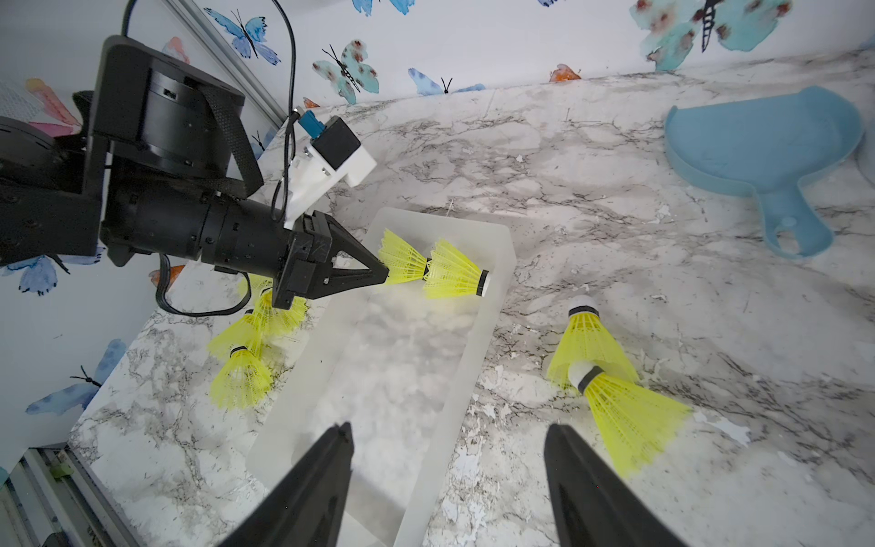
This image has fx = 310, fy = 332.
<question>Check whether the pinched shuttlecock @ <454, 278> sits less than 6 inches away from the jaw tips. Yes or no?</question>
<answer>no</answer>
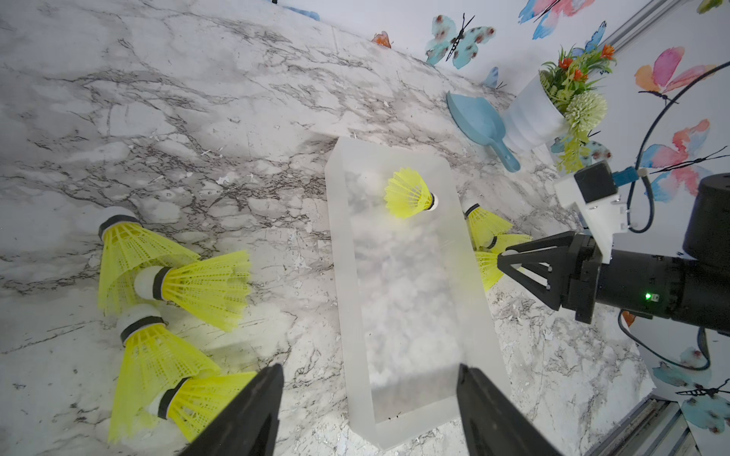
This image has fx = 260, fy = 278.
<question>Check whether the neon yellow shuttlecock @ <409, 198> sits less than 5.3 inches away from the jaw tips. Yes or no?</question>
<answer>no</answer>
